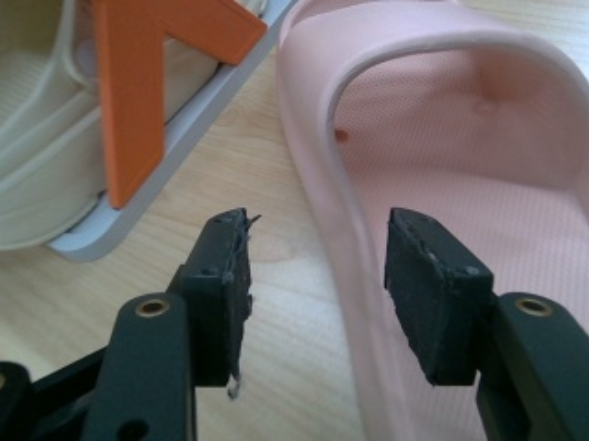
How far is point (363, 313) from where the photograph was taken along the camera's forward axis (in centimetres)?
14.6

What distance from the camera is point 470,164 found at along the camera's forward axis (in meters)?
0.174

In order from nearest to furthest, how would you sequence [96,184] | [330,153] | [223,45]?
[330,153]
[96,184]
[223,45]

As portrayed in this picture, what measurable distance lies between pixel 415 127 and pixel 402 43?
0.261 ft

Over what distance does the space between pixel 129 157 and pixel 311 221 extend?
0.091m

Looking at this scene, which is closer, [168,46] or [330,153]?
[330,153]

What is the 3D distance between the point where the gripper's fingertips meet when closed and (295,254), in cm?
6.8

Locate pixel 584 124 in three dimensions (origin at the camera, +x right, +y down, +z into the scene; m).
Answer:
(0.092, -0.031, 0.128)

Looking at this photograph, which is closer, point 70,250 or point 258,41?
point 70,250

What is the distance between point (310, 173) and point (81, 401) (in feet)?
0.407

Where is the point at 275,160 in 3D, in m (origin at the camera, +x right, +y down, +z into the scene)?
(-0.010, -0.031, 0.209)

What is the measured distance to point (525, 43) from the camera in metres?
0.111

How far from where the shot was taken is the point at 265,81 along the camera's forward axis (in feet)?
0.791

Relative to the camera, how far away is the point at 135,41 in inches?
6.59

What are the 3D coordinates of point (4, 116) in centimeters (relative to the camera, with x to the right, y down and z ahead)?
(-15.0, -5.4, 20.3)

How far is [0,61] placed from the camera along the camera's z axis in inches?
8.12

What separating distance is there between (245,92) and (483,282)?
0.657ft

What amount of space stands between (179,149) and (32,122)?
0.229 feet

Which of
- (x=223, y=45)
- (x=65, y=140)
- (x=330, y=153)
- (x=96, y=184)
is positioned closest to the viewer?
(x=330, y=153)

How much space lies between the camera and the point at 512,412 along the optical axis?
65 mm

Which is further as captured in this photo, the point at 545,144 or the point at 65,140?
the point at 65,140

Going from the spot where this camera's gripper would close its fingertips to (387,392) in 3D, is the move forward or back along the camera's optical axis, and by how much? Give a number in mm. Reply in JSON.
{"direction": "forward", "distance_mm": 22}

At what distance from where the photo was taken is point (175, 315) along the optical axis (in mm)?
67

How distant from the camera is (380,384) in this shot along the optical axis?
136 millimetres

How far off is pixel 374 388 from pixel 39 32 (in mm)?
248

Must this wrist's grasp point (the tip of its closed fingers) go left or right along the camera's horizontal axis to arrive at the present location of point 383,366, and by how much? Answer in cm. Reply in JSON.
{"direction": "right", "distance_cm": 2.4}

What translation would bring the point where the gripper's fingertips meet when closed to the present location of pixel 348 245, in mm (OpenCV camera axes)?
(13, 2, 31)
